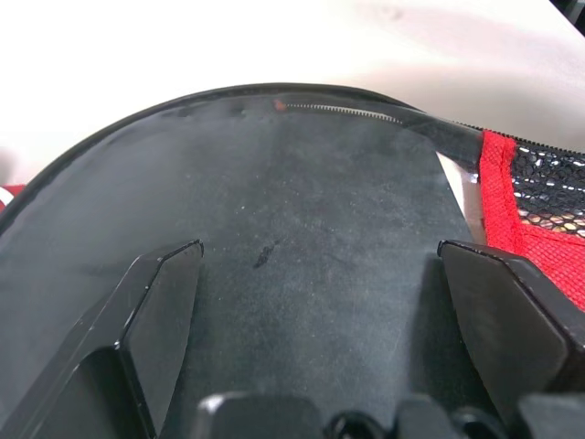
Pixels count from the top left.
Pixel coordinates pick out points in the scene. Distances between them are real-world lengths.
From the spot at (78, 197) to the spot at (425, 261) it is 11.8 centimeters.
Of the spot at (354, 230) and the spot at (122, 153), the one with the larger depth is the spot at (122, 153).
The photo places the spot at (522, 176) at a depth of 13.0 centimeters.
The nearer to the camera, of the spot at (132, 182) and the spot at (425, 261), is the spot at (425, 261).
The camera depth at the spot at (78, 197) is 12.6 centimeters.
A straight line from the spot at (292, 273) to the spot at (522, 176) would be 9.2 centimeters long.
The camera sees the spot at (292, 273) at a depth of 10.7 centimeters.
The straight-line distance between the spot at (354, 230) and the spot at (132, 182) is 8.0 centimeters.
